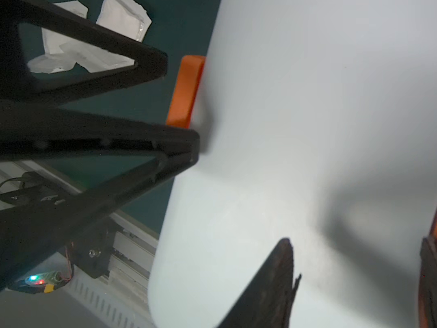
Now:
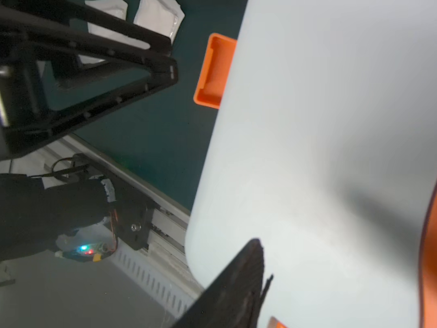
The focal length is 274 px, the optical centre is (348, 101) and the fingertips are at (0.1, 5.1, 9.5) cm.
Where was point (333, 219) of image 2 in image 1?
[319, 256]
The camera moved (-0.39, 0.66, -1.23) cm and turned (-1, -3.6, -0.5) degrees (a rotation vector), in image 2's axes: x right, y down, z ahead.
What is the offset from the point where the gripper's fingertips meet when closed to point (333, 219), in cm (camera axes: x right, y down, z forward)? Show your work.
Match in image 1: (319, 256)
Lens distortion: small
Without the rotation = (319, 256) rotated by (1, 3.6, 0.5) degrees = (335, 249)
Disparity in y = 249 - 219 = 30 px
Pixels from centre = 249 - 101 = 148 px
Depth = (focal length * move down - pixels from centre * move ahead) / disparity = (274 * 0.66 - 148 * (-1.23)) / 30 = (180.84 - (-182.04)) / 30 = 362.88 / 30 = 12.1 cm
Right of the camera ≈ -0.7 cm
Down from the camera ≈ 4.9 cm
Offset = (right, down, depth) - fingertips = (-0.7, 4.9, 12.1) - (0.1, 5.1, 9.5) = (-0.8, -0.2, 2.6) cm
Would closing now pinch that exact spot? no
